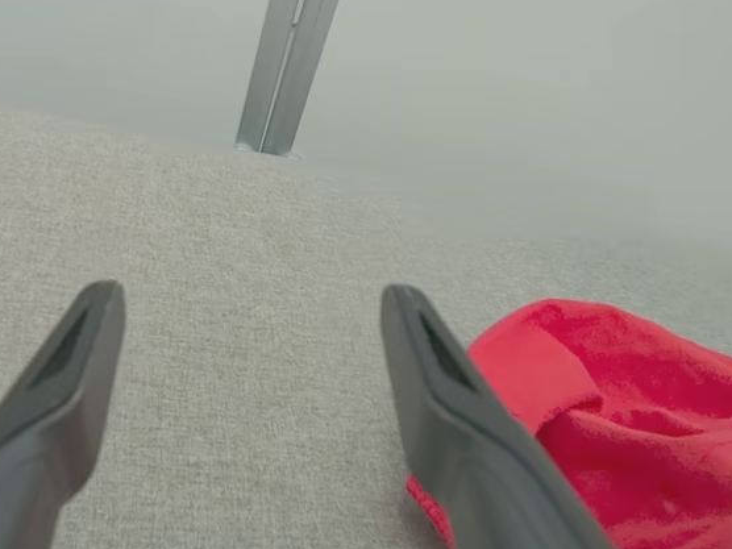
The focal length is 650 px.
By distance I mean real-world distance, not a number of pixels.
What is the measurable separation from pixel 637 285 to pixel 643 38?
48.1cm

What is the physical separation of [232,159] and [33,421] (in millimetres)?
395

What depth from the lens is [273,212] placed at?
39.6cm

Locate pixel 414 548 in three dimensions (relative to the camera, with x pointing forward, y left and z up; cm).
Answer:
(24.3, -1.7, -10.1)

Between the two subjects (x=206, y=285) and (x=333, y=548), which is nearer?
(x=333, y=548)

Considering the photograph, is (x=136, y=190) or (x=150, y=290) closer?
(x=150, y=290)

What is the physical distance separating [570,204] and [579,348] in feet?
2.219

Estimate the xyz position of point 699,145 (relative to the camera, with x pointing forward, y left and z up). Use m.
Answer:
(0.957, -0.441, 0.174)

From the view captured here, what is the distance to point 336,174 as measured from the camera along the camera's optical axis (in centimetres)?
48.6

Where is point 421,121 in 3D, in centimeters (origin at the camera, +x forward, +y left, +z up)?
(83.7, -6.8, 19.3)

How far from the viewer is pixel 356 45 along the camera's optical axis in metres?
0.760

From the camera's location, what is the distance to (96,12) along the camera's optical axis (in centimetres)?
66.1

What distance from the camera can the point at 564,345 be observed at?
33.1 cm

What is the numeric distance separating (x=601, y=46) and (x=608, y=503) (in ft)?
2.371

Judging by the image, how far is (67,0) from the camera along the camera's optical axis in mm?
645

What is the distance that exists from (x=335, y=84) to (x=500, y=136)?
0.233 m

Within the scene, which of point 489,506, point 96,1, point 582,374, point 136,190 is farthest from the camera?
point 96,1

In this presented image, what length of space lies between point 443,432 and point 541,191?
89.2cm

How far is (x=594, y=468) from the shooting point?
0.812 feet

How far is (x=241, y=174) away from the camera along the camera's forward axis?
1.408 ft

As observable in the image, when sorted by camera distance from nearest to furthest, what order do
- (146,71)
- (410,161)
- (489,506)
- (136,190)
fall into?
(489,506), (136,190), (146,71), (410,161)

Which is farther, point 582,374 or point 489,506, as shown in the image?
point 582,374

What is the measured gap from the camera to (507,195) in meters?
0.932
